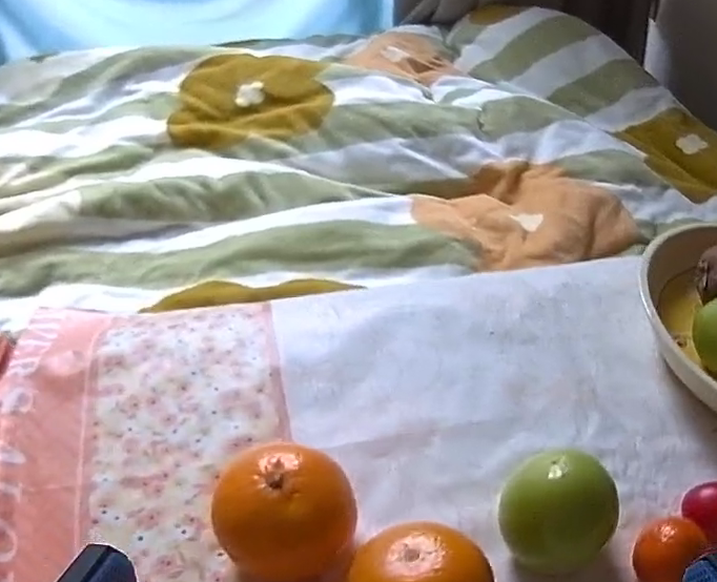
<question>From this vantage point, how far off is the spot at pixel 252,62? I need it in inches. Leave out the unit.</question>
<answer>39.3</answer>
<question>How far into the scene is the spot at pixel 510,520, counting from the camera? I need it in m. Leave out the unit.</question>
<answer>0.251</answer>
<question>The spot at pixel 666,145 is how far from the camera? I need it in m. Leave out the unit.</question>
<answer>0.931</answer>
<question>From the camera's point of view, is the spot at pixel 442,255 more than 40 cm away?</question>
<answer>yes</answer>
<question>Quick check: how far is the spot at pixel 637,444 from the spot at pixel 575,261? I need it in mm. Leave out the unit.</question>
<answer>444</answer>
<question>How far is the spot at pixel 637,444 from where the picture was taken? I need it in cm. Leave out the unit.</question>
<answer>31.2</answer>
